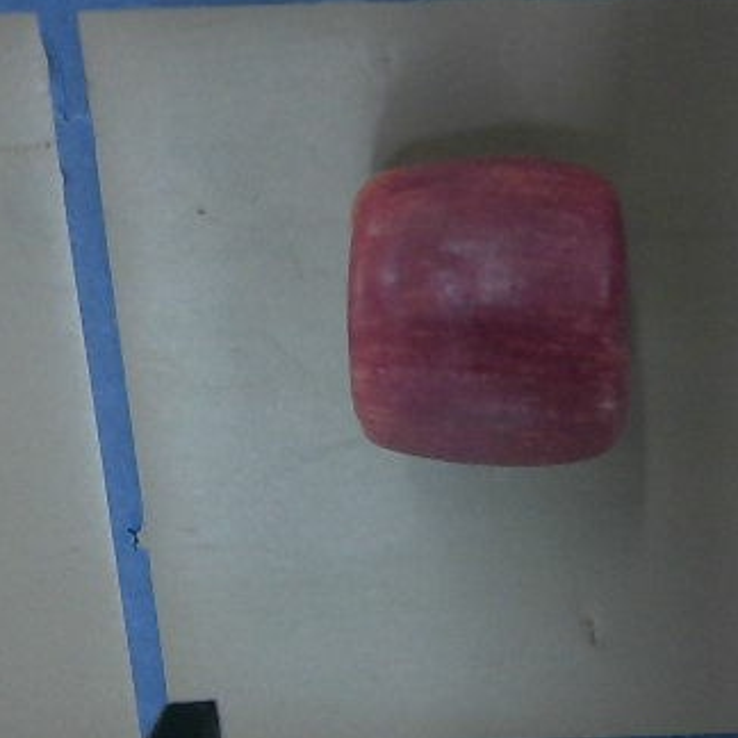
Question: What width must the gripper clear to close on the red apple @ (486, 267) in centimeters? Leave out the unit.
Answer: 6.4

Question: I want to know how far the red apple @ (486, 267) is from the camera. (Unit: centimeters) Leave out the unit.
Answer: 23.4

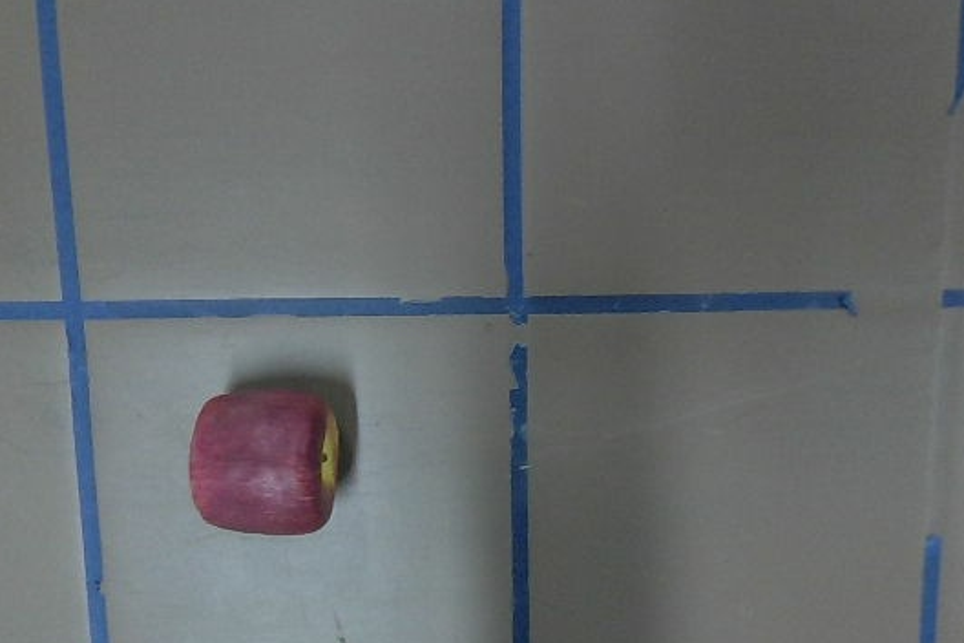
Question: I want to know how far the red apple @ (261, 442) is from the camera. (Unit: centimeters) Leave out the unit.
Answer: 41.4

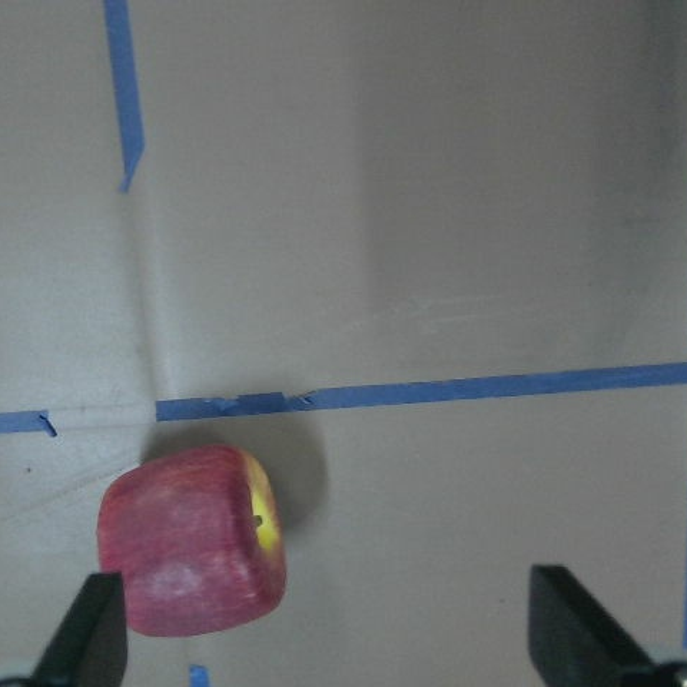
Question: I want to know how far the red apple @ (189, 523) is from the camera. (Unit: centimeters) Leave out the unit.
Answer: 24.9

